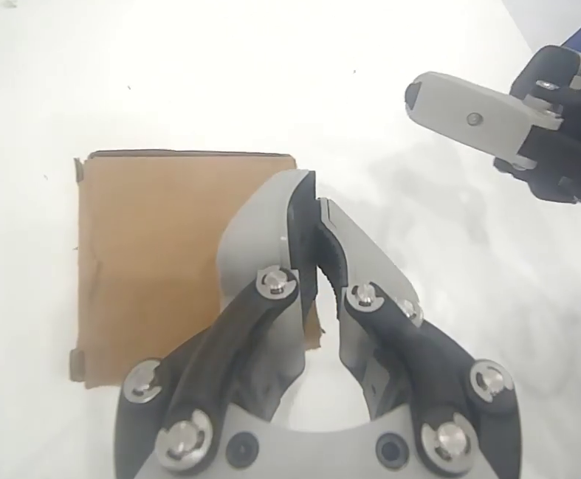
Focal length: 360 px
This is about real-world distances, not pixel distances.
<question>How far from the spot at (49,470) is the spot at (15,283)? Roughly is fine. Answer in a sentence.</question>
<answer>A string stretched from the spot at (15,283) to the spot at (49,470) would measure 9 centimeters.</answer>
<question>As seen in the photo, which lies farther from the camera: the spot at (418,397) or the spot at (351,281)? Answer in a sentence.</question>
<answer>Between the spot at (418,397) and the spot at (351,281), the object deeper in the scene is the spot at (351,281).</answer>
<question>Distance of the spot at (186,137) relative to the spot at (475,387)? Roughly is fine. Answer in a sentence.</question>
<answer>distance from the spot at (475,387) to the spot at (186,137) is roughly 22 centimeters</answer>
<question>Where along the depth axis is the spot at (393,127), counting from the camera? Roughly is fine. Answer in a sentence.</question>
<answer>In this image, the depth of the spot at (393,127) is roughly 28 centimeters.</answer>
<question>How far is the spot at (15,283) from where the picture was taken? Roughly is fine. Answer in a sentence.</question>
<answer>The camera sees the spot at (15,283) at a depth of 19 centimeters.</answer>
